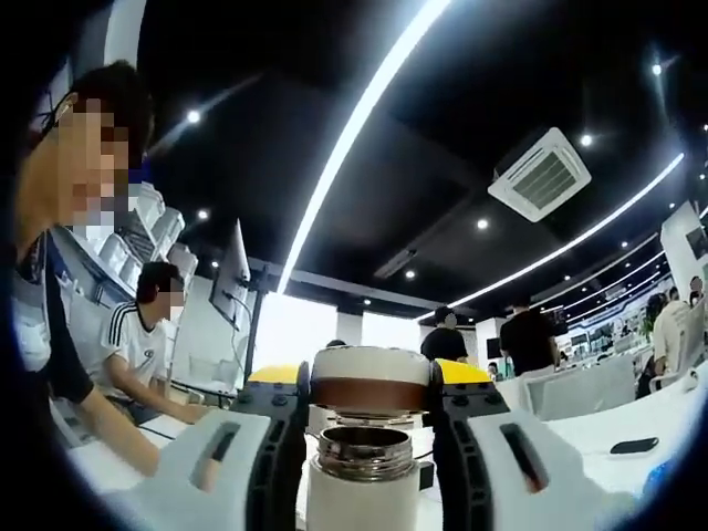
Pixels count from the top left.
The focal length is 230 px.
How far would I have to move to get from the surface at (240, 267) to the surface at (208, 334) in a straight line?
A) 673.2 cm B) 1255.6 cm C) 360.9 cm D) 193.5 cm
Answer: C
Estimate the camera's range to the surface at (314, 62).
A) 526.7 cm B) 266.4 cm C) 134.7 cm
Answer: C
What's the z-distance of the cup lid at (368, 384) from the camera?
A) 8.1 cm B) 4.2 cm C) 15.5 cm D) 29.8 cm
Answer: A
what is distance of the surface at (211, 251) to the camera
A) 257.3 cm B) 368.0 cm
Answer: B
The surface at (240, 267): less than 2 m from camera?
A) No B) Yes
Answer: B
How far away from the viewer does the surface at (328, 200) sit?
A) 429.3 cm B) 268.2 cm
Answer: B
